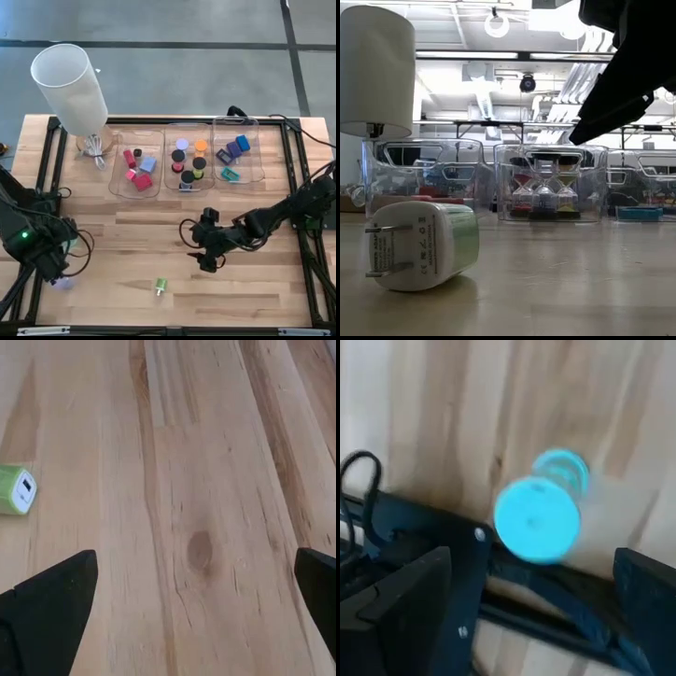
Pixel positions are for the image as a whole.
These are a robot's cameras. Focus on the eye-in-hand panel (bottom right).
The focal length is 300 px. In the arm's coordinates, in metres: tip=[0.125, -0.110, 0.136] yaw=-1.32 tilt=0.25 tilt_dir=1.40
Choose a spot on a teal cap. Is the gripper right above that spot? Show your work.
Teal cap: at (539, 519)
Where the gripper would land: (542, 528)
Error right in the image ≈ -0.002 m
Error up in the image ≈ 0.005 m
Image right, in the arm's axes = (cos(yaw), sin(yaw)) = (cos(-1.32), sin(-1.32)) = (0.248, -0.969)
Image up, in the arm's axes = (-sin(yaw), cos(yaw)) = (0.969, 0.248)
Move = error right · image right + error up · image up = -0.002 · (0.248, -0.969) + 0.005 · (0.969, 0.248) = (0.004, 0.003) m
Goal = tip + move = (0.125, -0.110) + (0.004, 0.003) = (0.129, -0.107) m
Length of the move = √(0.004² + 0.003²) = 0.005 m
Lined up (within 0.02 m)? 0.005 < 0.02, so yes
